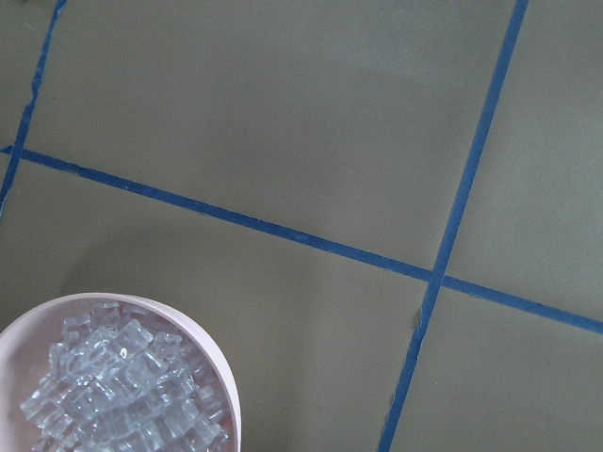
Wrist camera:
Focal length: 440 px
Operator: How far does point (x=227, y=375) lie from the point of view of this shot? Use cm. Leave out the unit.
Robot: 31.7
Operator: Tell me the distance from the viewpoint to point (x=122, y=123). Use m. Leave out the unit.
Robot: 0.403
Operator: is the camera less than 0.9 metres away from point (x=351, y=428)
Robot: Yes
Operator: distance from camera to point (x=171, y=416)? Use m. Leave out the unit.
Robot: 0.331
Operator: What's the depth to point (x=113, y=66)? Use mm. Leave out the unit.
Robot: 404
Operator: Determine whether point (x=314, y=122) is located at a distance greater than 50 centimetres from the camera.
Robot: No
